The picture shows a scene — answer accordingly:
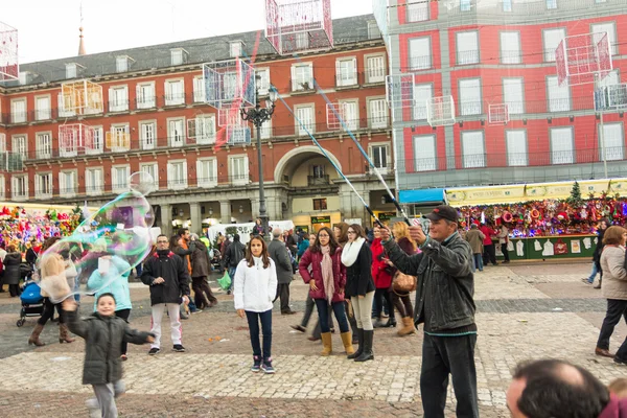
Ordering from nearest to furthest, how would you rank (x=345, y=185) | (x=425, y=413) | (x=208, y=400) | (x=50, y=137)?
(x=425, y=413) → (x=208, y=400) → (x=345, y=185) → (x=50, y=137)

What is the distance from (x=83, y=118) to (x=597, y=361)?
140 ft

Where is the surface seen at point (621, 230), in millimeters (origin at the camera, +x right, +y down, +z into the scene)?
(3682, 256, 6297)

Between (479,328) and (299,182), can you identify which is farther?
(299,182)

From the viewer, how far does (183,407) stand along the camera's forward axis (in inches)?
193

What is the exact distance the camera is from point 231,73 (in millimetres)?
19562

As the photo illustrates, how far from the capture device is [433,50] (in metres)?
29.6

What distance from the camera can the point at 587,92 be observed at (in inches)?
1134

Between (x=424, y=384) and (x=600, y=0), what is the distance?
31.3 meters

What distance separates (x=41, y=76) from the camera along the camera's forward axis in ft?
148

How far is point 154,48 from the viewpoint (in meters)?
44.3

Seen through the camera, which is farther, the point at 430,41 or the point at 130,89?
the point at 130,89

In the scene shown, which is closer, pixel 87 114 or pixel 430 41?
pixel 430 41

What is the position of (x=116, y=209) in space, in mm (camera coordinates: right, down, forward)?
(-2365, 6, 6320)

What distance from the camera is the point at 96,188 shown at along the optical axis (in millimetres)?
41438

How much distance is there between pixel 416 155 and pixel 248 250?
2538 cm

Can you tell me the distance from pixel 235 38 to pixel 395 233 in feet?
129

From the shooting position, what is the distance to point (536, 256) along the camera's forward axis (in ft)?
64.0

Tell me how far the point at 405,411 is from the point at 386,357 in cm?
193

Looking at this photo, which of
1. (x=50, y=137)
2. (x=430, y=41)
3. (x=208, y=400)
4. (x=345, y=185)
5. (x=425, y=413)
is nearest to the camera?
(x=425, y=413)

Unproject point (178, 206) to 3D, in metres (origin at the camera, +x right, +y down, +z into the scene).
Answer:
(-10.73, -0.21, 41.75)

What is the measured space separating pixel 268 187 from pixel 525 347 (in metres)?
31.4

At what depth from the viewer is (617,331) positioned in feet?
25.1
